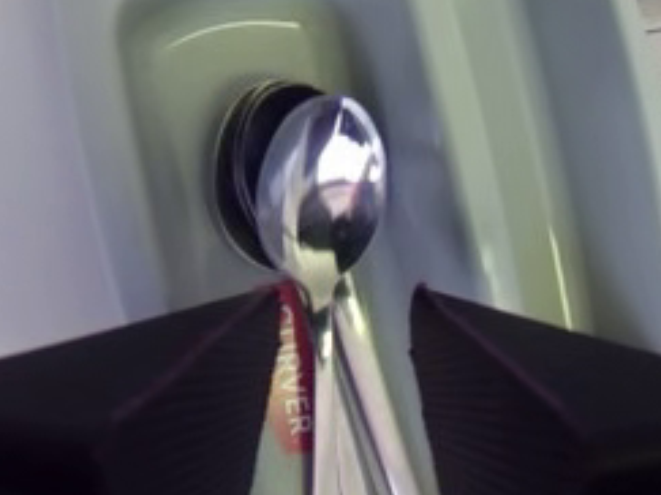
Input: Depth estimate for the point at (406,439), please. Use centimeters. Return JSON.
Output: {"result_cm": 15.7}
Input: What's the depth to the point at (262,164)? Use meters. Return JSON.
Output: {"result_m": 0.121}
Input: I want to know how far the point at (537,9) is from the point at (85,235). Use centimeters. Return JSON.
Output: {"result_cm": 12.2}
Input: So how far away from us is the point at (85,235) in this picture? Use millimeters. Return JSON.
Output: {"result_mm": 135}
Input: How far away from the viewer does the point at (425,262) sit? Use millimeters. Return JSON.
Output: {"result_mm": 134}
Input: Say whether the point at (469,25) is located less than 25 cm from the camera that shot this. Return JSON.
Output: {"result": true}
